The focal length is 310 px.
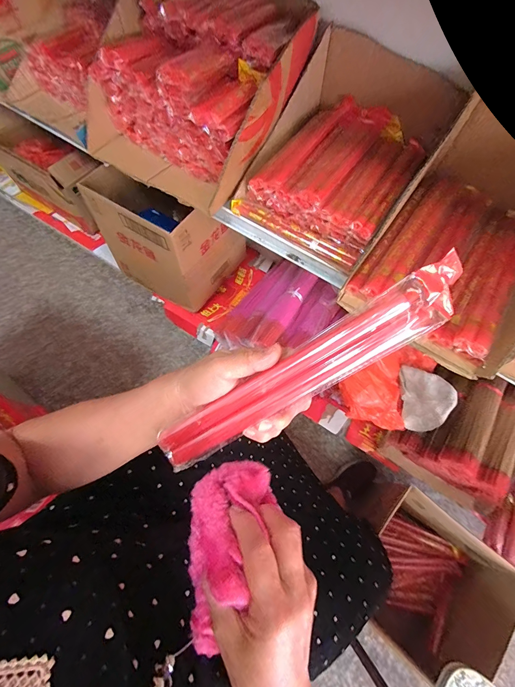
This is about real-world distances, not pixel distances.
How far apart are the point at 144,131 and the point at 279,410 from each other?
0.723m

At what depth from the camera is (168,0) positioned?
2.042 feet

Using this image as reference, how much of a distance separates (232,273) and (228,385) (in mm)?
1040

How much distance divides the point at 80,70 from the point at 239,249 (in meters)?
0.656

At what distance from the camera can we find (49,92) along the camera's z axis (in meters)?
0.891

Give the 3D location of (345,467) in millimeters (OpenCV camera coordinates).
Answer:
(302, 426, 1063)

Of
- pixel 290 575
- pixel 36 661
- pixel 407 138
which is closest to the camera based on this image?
pixel 36 661

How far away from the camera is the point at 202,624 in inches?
9.30

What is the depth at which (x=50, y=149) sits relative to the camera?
5.753 ft

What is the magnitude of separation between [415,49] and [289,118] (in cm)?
25.6

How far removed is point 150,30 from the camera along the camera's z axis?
63.2 cm

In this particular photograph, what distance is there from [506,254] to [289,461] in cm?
59.9

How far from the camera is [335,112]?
2.120ft

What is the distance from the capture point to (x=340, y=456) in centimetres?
108.7

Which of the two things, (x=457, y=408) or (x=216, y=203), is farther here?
(x=457, y=408)

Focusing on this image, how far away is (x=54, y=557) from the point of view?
0.209 meters

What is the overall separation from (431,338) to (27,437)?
21.76 inches

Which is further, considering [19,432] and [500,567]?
[500,567]

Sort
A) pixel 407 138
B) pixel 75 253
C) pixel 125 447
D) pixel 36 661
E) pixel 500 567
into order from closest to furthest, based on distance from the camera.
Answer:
pixel 36 661, pixel 125 447, pixel 407 138, pixel 500 567, pixel 75 253

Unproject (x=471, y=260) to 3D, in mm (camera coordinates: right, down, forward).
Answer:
(390, -150, 563)

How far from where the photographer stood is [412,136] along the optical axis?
625 mm

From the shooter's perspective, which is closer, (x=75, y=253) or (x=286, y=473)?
(x=286, y=473)

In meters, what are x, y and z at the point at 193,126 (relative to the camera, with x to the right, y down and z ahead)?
(-0.119, -0.400, 0.570)
